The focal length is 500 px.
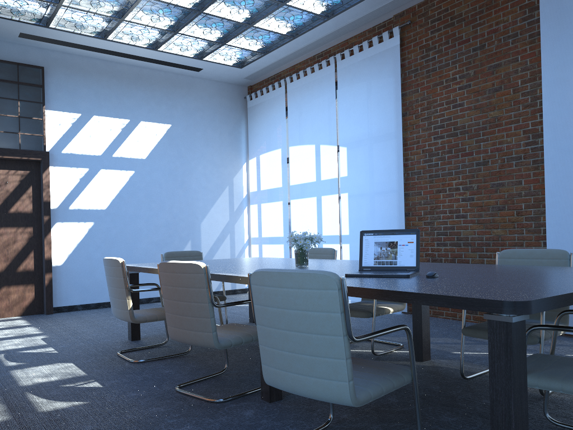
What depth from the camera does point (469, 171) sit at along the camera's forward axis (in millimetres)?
5802

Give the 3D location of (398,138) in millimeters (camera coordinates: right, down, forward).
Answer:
(1481, -1269, 6544)

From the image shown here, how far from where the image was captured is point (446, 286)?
231cm

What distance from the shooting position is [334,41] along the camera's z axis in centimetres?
752

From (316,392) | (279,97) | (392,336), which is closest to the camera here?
(316,392)

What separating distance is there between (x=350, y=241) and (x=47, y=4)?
503 centimetres

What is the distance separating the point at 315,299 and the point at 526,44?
459 centimetres

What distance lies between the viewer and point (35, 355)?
470cm

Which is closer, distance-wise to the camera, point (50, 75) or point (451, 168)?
point (451, 168)

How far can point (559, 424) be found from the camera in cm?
265

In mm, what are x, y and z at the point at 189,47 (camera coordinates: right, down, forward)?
(-1488, -2881, 7646)

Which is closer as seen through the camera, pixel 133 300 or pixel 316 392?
pixel 316 392

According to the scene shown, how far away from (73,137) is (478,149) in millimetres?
5908

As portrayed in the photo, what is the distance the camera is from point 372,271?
10.1ft

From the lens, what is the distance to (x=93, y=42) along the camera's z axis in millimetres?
7320

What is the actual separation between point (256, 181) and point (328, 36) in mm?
3016

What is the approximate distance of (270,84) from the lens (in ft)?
29.8

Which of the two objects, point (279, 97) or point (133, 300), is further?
point (279, 97)

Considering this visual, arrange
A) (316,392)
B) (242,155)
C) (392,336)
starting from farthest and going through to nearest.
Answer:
1. (242,155)
2. (392,336)
3. (316,392)

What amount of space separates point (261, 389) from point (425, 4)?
529 centimetres

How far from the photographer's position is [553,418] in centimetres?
279

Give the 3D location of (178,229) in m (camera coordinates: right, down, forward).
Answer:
(-1.91, -0.10, 8.73)

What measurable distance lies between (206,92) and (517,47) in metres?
5.51
